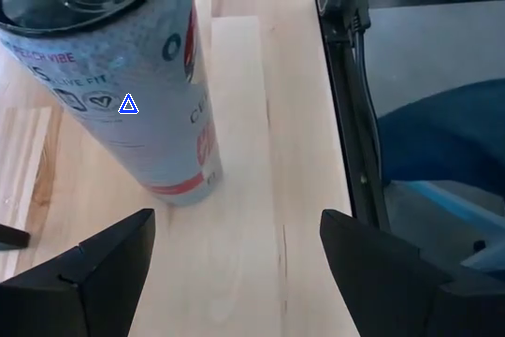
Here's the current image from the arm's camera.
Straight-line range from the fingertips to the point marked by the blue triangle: 5.7 centimetres.
